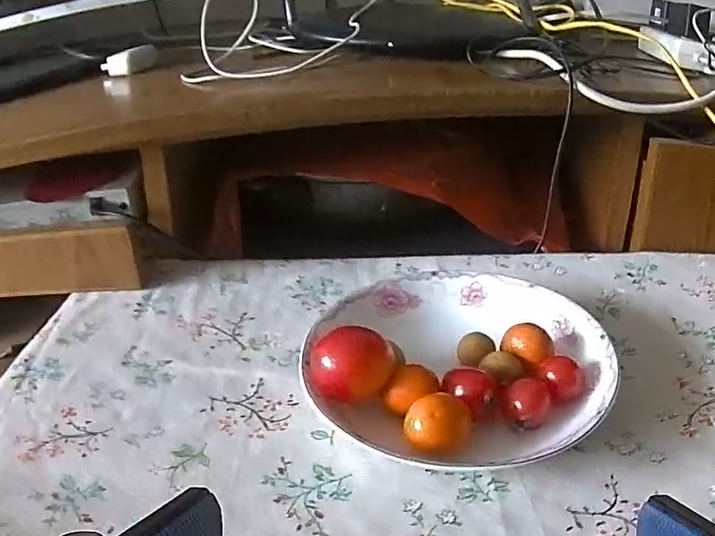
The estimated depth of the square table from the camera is 13.9 in.
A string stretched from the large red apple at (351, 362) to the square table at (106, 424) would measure 6.2 in.
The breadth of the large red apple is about 1.8 in.
